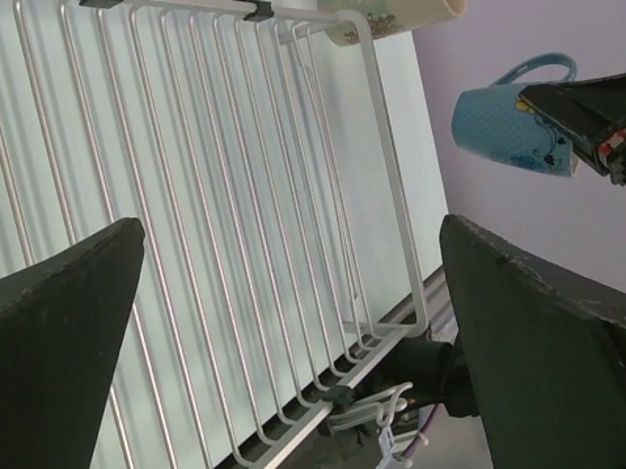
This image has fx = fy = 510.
Question: Is the blue mug leftward or rightward of the gripper?
Answer: Right

Question: Determine if the end effector, advanced 40 centimetres along its pointing direction, would still be short of the blue mug.
Answer: No

